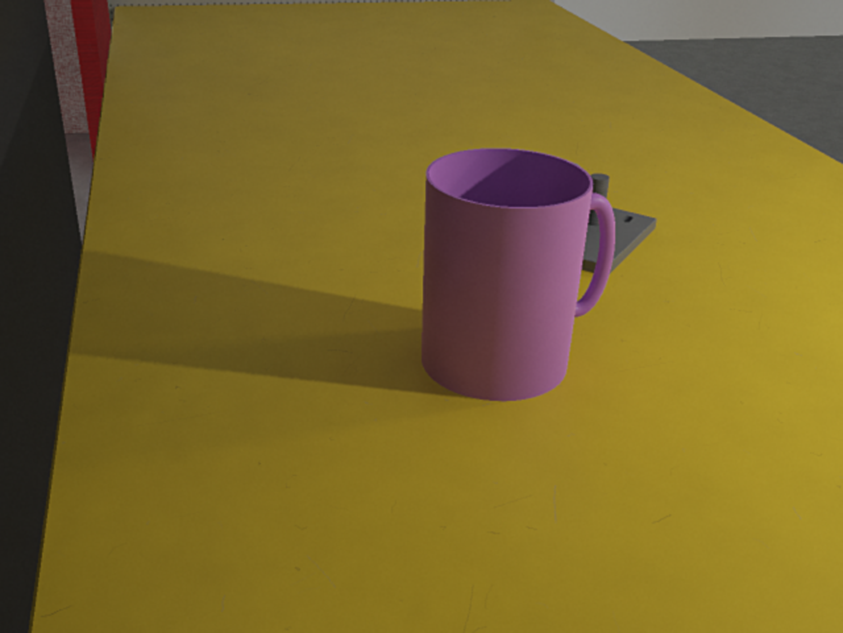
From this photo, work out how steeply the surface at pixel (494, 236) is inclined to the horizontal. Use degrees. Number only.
90
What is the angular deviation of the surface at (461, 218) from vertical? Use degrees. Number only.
0
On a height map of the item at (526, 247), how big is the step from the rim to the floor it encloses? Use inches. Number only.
5
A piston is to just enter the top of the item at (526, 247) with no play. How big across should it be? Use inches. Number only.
4
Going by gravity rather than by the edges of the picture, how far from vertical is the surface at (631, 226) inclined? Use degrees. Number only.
84
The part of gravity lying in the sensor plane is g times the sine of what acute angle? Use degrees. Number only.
61
